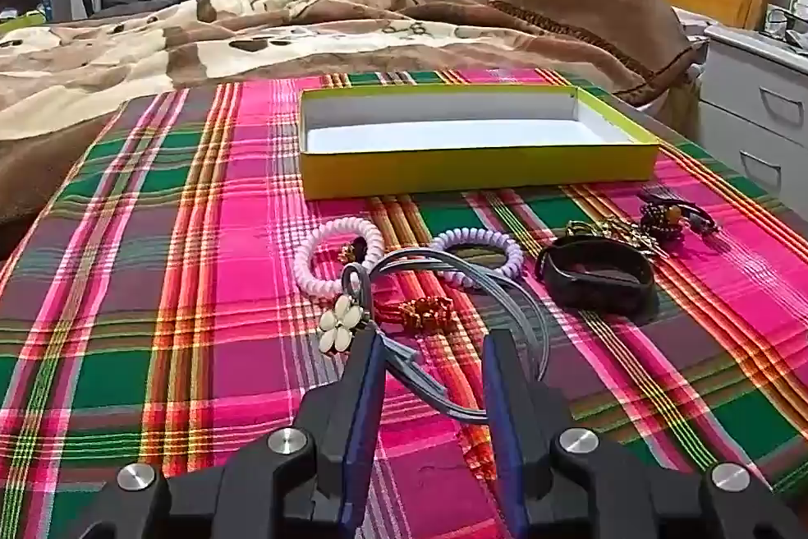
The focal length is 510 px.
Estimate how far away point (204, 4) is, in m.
1.255
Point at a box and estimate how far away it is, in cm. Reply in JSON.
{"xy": [527, 152], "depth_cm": 35.5}
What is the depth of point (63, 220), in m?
0.286
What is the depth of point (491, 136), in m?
0.451
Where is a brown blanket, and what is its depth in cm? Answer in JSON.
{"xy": [48, 89], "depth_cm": 65.3}
